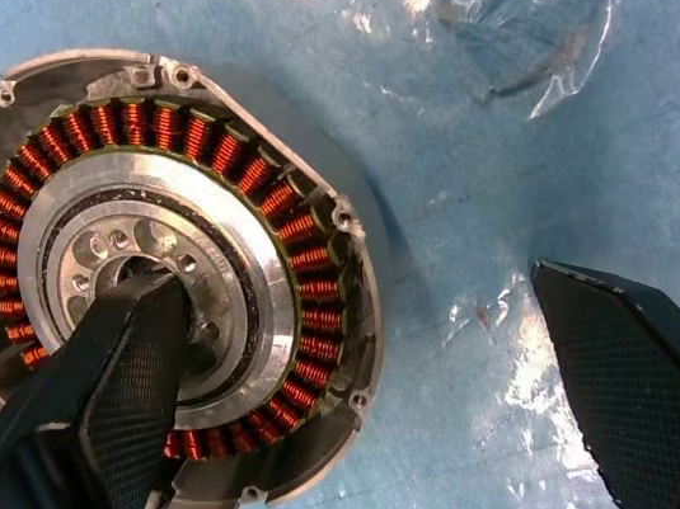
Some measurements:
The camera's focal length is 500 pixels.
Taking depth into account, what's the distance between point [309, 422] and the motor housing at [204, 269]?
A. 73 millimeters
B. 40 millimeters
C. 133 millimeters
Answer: B
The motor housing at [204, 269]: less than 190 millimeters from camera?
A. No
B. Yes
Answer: B
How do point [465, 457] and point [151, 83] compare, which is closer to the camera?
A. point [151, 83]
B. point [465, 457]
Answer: A
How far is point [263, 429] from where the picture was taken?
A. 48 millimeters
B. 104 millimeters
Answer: B
